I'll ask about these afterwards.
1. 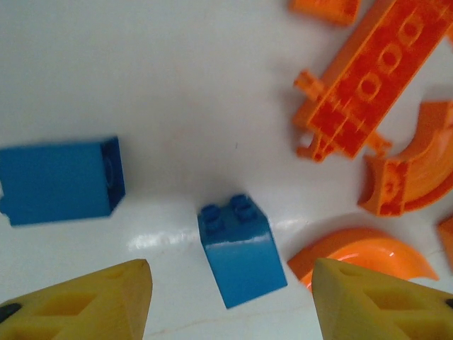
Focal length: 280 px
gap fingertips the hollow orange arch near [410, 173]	12.3 centimetres
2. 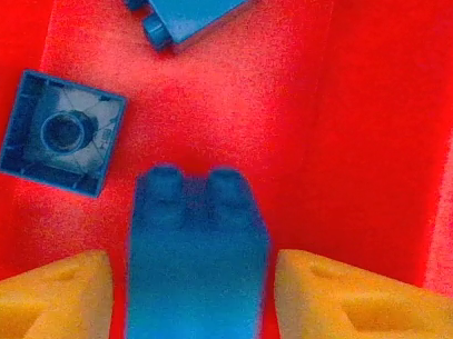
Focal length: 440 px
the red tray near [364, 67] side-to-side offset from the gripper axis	Right by 4.8 centimetres
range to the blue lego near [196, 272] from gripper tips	0.6 centimetres
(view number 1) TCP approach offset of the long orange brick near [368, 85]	6.6 centimetres
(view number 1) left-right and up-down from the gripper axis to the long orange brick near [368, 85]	Right by 6.5 centimetres, up by 5.1 centimetres
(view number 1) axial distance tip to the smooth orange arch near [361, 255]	5.2 centimetres
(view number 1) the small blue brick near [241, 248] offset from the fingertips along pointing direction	2.8 centimetres
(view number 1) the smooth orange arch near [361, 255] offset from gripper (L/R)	Right by 7.5 centimetres
